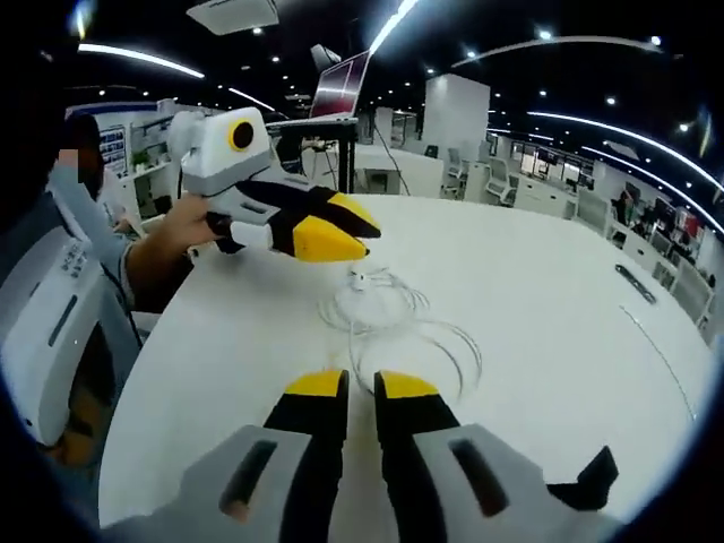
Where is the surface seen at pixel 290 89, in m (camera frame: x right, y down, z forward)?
(-1.818, -4.604, 4.670)

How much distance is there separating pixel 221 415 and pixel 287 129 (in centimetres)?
65.0

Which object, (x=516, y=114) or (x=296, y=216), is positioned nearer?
(x=296, y=216)

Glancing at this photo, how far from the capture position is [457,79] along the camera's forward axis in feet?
10.932

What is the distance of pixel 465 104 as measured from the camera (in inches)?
138.99

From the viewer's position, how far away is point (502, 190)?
8.799 ft

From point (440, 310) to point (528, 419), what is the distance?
119mm

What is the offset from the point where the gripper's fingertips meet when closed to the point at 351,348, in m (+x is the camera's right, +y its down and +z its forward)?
(-0.018, -0.001, 0.029)

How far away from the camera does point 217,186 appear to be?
0.161 meters

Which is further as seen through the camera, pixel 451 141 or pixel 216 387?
pixel 451 141

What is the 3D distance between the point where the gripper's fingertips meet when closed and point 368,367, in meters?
0.020

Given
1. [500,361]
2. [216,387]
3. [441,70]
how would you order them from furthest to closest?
[441,70] > [500,361] > [216,387]

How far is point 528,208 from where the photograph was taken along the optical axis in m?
2.205

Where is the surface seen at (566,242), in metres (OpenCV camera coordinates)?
(0.487, -0.063, 0.409)

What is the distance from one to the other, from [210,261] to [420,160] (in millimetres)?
2017

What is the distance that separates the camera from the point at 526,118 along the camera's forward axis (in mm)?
3777

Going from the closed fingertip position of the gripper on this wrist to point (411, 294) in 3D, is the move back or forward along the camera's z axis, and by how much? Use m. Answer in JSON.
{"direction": "forward", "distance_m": 0.087}

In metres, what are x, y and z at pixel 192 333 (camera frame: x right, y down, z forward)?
(-0.131, 0.050, 0.148)

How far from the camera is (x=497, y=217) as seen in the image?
0.483 metres

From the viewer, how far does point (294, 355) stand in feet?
0.484

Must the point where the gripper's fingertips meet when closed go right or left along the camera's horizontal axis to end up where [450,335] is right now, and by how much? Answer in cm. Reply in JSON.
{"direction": "right", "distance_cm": 5.8}

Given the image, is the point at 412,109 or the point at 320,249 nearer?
the point at 320,249

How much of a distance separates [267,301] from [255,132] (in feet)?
0.482

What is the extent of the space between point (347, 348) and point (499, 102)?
6.319 m

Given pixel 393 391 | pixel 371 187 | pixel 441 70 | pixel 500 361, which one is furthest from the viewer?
pixel 441 70

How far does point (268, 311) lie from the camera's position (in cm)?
18.2

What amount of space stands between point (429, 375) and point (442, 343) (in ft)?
0.106
